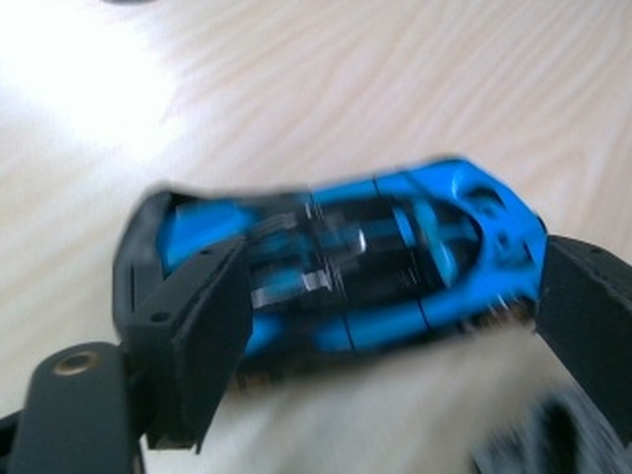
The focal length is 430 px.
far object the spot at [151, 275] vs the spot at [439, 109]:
The spot at [439, 109]
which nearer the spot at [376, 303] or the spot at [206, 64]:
The spot at [376, 303]
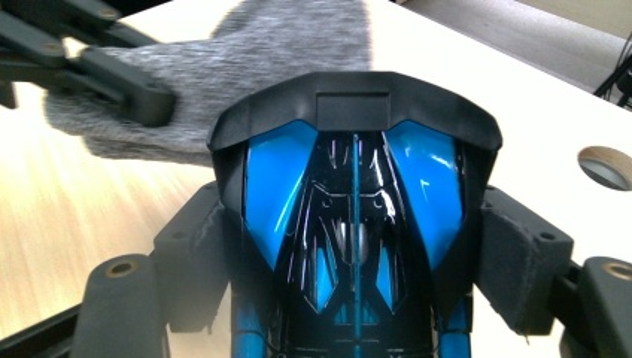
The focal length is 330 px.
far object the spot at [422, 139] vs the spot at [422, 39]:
The spot at [422, 39]
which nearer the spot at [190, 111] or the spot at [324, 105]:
The spot at [324, 105]
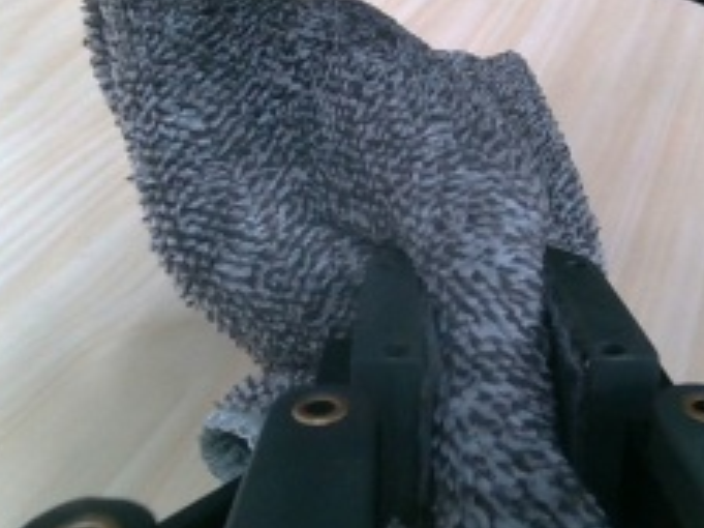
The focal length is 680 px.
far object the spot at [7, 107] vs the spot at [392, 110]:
The spot at [7, 107]
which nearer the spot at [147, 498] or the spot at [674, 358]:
The spot at [147, 498]
